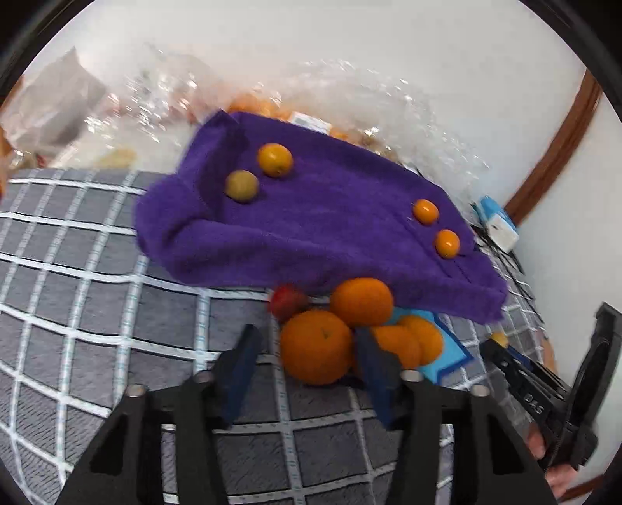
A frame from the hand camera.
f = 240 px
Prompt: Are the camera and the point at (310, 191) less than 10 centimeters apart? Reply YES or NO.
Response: NO

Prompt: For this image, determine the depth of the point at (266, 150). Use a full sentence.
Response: Relative to the camera, the point at (266, 150) sits at a depth of 19.8 centimeters.

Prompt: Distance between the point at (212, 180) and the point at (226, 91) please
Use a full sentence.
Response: The distance separating the point at (212, 180) and the point at (226, 91) is roughly 18.7 centimeters.

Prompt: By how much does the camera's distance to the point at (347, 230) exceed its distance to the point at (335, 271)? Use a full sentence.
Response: How much farther the point at (347, 230) is than the point at (335, 271) from the camera: 6.7 centimeters.

